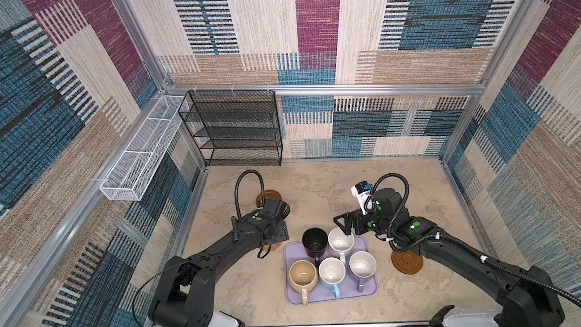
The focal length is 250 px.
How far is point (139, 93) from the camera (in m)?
0.836
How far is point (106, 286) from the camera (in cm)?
69.0
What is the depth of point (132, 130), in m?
0.779
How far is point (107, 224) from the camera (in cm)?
69.6
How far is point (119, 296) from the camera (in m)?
0.734
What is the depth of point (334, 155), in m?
1.256
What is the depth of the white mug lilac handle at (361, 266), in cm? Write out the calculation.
Actual span ≈ 10.6 cm
Edge pixels: (353, 280), (369, 252)
Span in pixels = √((369 - 353)² + (280 - 252)²) = 32 px
Depth = focal length × actual span / span in pixels = 250 × 10.6 / 32 = 82.8 cm
